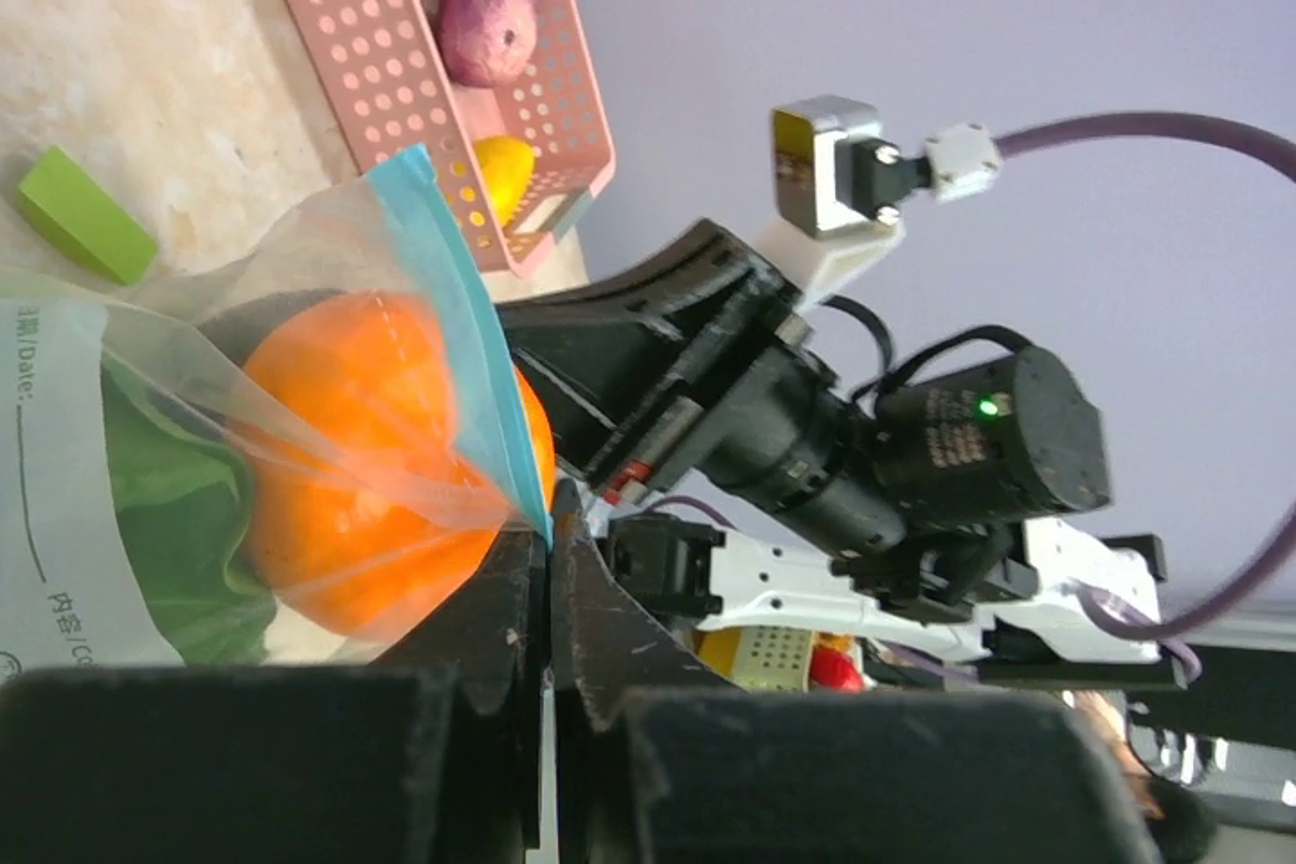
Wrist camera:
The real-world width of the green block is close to 0.03 m.
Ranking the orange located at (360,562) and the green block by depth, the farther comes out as the green block.
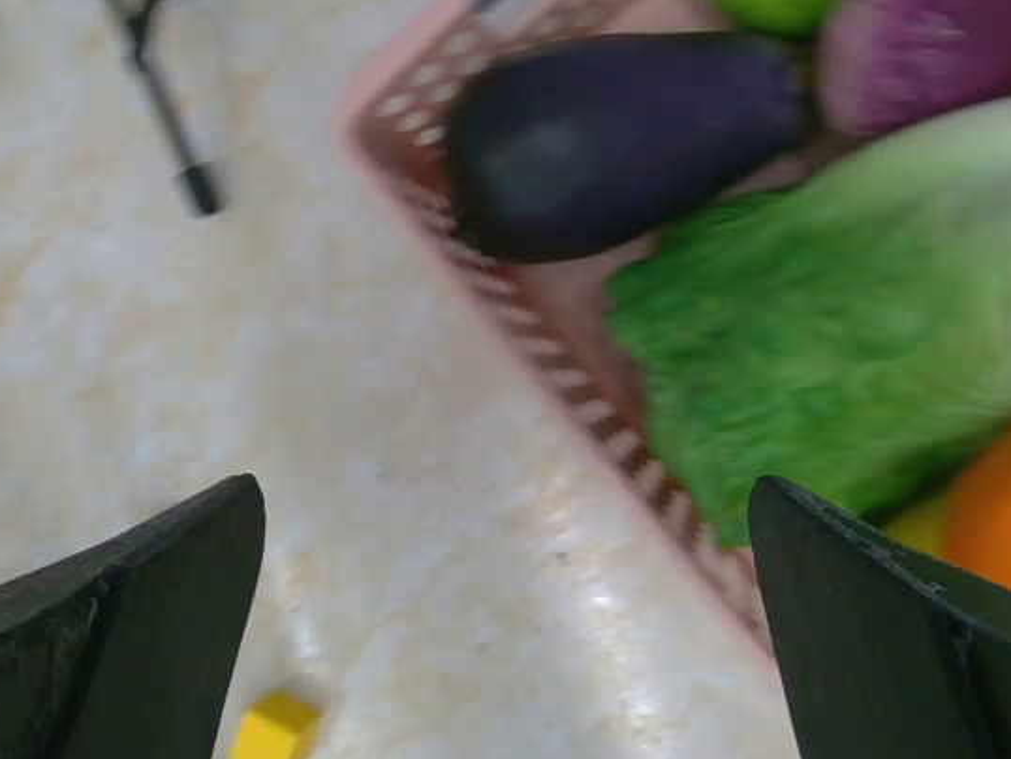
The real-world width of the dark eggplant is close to 0.07 m.
